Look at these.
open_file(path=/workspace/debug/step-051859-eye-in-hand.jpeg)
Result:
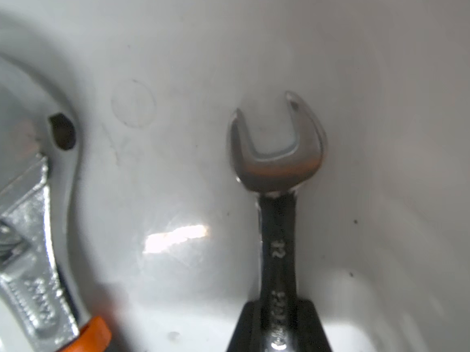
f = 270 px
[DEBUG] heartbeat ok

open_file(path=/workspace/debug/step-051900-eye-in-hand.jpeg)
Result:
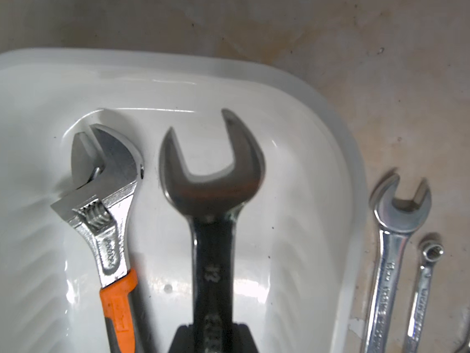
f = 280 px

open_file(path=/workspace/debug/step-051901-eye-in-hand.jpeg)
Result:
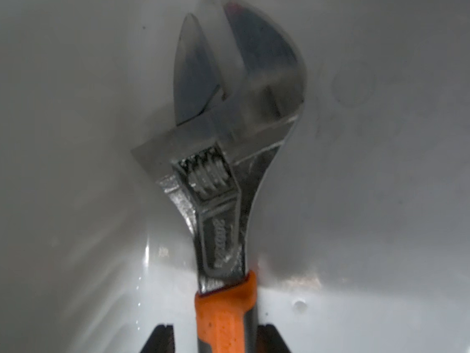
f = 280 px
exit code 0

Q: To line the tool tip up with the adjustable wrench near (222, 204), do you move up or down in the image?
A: up
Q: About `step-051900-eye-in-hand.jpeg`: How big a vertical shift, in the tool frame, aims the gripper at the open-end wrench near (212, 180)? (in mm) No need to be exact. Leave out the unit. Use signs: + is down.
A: -56
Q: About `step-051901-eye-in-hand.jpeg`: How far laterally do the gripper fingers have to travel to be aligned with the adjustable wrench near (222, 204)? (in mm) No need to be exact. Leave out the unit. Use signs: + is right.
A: 8
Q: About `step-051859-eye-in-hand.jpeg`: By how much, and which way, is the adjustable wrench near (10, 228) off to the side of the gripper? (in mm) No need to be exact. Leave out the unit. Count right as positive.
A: -66
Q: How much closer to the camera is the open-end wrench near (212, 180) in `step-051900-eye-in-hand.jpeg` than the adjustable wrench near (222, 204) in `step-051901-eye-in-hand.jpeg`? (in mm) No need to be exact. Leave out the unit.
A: 23
